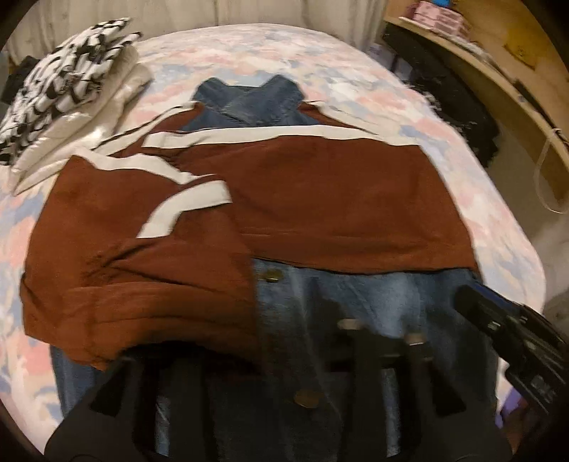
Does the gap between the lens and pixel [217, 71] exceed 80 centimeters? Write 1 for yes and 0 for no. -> 0
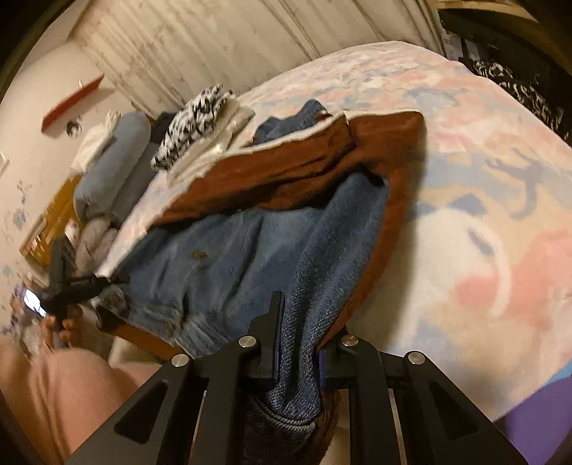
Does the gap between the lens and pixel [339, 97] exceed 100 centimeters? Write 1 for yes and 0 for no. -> 0
